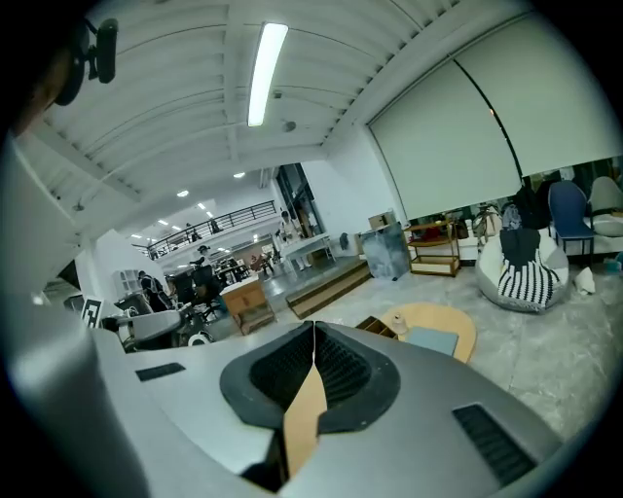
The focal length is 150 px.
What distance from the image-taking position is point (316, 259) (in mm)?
4720

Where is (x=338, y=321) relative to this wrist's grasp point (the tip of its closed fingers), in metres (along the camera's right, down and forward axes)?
(0.291, 0.816, 1.566)

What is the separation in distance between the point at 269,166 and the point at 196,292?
2.959 m

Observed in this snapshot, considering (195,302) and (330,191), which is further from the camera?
(330,191)

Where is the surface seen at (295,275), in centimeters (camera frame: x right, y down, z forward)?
(-49.2, 64.6, 365.1)

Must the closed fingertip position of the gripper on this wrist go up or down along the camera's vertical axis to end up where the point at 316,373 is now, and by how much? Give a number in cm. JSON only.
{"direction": "down", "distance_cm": 52.4}

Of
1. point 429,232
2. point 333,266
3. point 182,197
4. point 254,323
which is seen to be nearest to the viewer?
point 429,232

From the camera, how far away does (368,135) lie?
209.7 centimetres

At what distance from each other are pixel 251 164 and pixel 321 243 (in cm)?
249.1

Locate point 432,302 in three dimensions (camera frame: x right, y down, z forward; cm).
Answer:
(122.8, 55.1, 124.1)

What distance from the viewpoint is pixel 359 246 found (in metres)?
3.280

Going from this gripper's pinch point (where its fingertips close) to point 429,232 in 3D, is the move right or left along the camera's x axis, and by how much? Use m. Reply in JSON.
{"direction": "right", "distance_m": 1.751}

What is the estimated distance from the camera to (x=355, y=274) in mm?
2699

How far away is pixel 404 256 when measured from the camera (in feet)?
6.980

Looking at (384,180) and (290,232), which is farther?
(290,232)

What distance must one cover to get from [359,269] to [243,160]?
3.086 metres

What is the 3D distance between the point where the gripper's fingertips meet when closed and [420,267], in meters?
2.336

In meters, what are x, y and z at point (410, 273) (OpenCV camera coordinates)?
(1.489, 0.368, 2.044)

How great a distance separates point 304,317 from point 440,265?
200.3 cm

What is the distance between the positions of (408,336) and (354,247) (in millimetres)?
2879

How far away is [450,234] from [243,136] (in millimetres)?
3283

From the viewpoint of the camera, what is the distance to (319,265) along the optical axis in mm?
3900

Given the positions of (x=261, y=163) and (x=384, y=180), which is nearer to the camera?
(x=384, y=180)

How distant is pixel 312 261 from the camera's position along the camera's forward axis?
4622mm

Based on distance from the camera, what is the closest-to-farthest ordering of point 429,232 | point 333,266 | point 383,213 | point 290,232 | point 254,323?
point 429,232
point 254,323
point 383,213
point 333,266
point 290,232

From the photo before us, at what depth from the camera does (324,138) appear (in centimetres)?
276.3

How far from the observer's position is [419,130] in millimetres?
1473
